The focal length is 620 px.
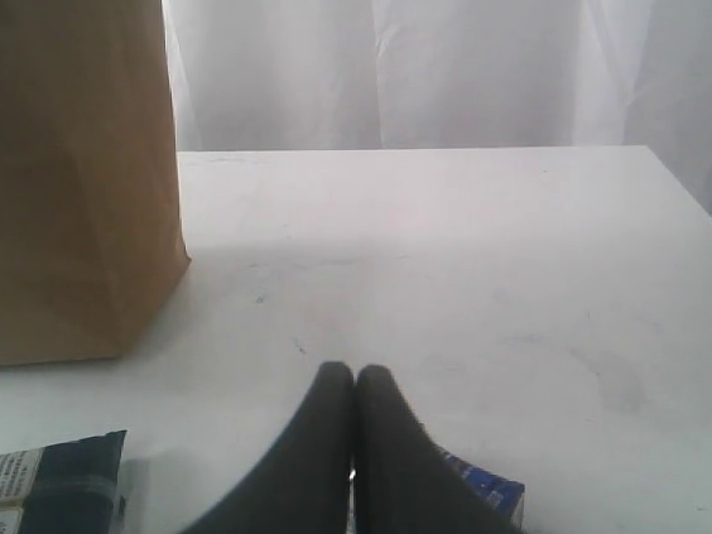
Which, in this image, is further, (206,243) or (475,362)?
(206,243)

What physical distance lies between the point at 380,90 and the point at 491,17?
0.489 ft

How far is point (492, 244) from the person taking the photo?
52.3 cm

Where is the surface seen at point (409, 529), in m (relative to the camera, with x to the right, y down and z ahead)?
(0.006, 0.028, 0.069)

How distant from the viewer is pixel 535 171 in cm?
64.7

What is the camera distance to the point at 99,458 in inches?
12.68

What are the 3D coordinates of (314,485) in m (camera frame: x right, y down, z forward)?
(-0.005, 0.027, 0.077)

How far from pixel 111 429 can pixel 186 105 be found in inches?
20.34

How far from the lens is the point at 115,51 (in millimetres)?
364

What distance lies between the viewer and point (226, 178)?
0.69 m

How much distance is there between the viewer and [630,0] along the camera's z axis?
655 mm

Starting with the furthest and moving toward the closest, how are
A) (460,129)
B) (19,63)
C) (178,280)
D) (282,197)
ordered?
1. (460,129)
2. (282,197)
3. (178,280)
4. (19,63)

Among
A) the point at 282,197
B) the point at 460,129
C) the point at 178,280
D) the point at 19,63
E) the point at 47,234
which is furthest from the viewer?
the point at 460,129

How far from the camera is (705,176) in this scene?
2.427ft

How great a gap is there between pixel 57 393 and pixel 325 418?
0.36 meters

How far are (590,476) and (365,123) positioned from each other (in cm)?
54.2

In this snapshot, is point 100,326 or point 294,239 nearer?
point 100,326

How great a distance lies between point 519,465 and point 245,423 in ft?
0.51

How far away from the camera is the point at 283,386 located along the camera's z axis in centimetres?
39.1

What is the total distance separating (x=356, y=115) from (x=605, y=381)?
0.49 meters

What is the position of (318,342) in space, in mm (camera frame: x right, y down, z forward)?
(-25, 52, 426)

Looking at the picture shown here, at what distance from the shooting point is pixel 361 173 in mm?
679

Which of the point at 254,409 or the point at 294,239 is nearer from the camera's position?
the point at 254,409
